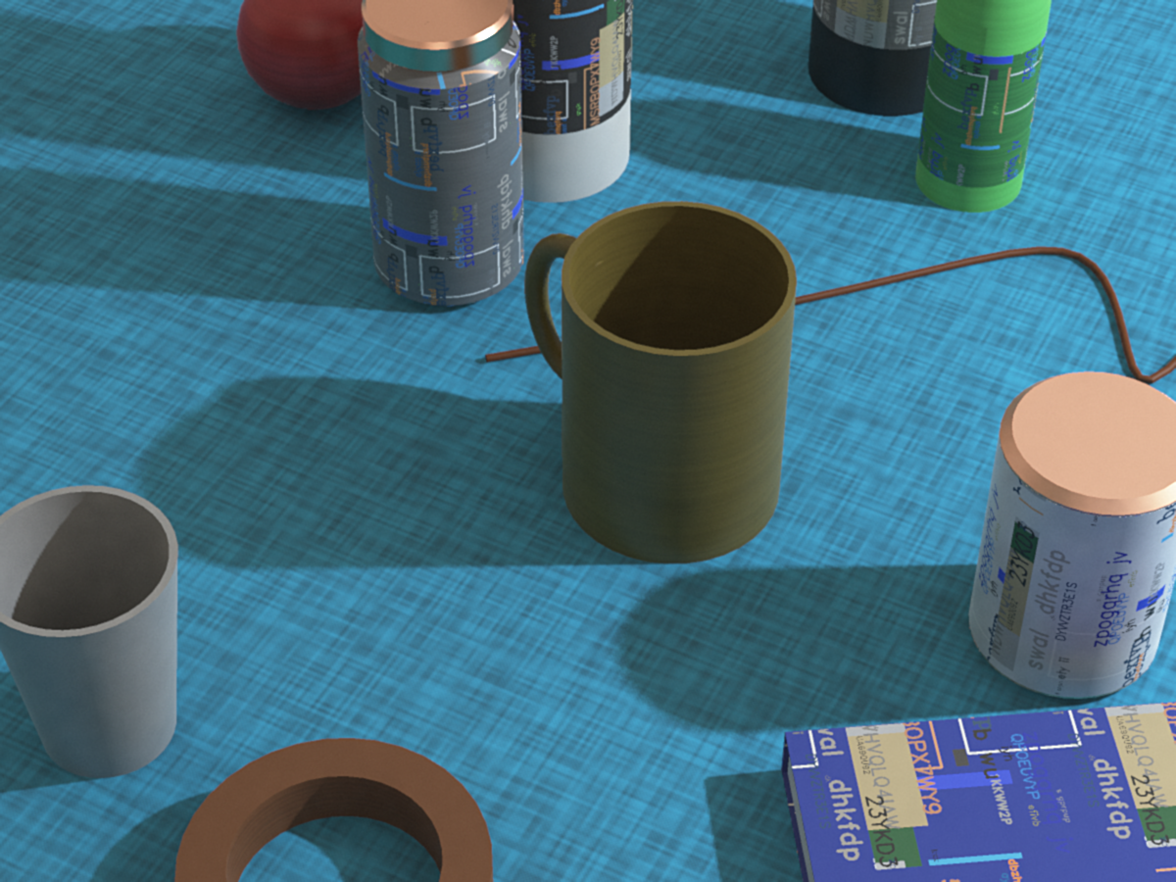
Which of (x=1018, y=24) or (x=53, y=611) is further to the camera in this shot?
(x=1018, y=24)

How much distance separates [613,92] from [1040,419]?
0.32m

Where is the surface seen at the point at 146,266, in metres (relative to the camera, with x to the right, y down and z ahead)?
(-0.202, -0.080, 1.142)

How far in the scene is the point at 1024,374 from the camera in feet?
3.58

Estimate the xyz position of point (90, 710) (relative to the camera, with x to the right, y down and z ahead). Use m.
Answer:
(-0.179, 0.097, 0.898)

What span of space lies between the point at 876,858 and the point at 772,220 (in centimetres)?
38.1

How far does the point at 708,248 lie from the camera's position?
3.300 feet

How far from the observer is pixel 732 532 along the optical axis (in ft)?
3.31

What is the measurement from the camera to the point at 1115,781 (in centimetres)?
90.5

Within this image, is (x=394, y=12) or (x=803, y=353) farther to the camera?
(x=803, y=353)

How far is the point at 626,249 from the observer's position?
39.49 inches

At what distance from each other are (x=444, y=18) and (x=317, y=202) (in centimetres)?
17.0

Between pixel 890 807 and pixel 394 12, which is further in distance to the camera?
pixel 394 12

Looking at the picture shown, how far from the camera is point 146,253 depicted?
114.8 centimetres

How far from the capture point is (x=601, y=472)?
990mm

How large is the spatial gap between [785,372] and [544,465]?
0.415 ft

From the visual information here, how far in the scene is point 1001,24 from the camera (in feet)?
3.60

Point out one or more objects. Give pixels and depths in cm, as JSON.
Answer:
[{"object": "mug", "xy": [664, 414], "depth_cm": 95.3}]
